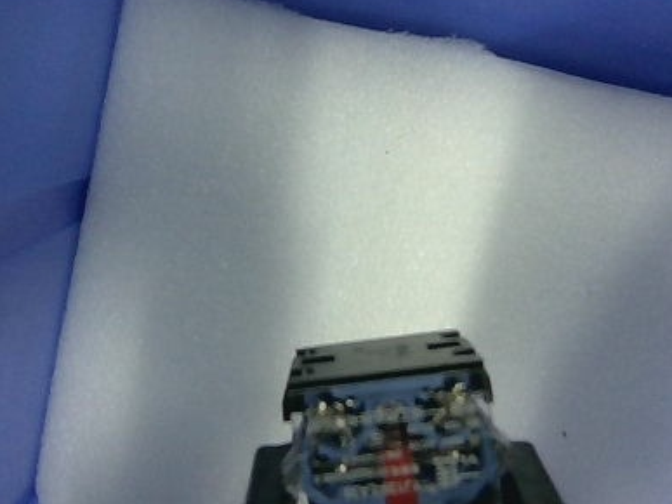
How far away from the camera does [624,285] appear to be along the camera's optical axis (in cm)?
21.1

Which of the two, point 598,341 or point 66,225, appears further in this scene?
point 598,341

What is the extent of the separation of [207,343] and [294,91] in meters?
0.068

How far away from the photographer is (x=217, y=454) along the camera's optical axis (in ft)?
0.699

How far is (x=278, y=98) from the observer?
198 mm

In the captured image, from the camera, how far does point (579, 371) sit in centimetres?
21.4

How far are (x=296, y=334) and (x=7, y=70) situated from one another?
10.1 centimetres

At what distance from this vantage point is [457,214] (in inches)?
8.09

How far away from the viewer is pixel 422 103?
0.200 m

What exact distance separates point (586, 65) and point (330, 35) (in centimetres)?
6.5

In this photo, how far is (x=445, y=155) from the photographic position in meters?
0.203

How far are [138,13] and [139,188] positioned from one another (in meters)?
0.043

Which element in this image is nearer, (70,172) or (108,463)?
(70,172)

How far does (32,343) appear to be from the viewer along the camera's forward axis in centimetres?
18.4

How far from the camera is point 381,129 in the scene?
201 mm

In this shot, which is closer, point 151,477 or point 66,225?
point 66,225

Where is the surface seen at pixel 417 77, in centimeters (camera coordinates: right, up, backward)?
(2.0, 4.3, -19.9)

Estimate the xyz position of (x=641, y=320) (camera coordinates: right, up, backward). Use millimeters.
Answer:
(80, -18, -212)

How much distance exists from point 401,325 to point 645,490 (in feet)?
0.262

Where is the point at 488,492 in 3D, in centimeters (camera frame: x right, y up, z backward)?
(2.5, -3.9, -13.5)

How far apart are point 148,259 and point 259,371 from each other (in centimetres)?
4.0
